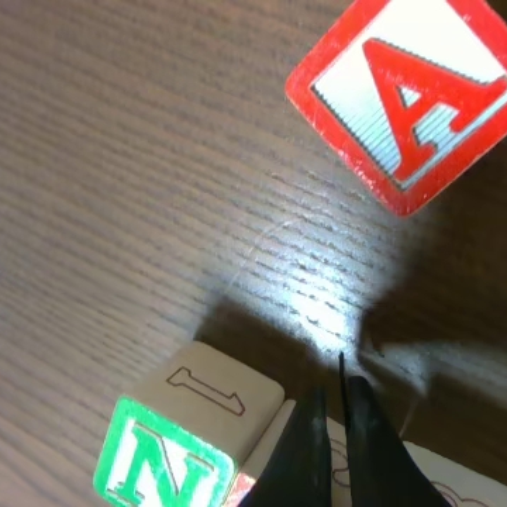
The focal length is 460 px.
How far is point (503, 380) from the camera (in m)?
0.10
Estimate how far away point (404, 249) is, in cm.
10.5
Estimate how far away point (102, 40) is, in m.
0.11
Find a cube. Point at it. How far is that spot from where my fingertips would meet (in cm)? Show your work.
Where the fingertips would meet: pixel (322, 419), depth ≈ 9.5 cm
Cube: pixel (192, 417), depth ≈ 9.6 cm
Ahead = object depth - fingertip depth = 9.6 - 9.5 = 0.1 cm
Right of the fingertips ≈ -2.8 cm
Down from the fingertips ≈ 0.0 cm
Distance = √(ahead² + right² + down²) = √(0.1² + (-2.8)² + 0.0²) = 2.8 cm
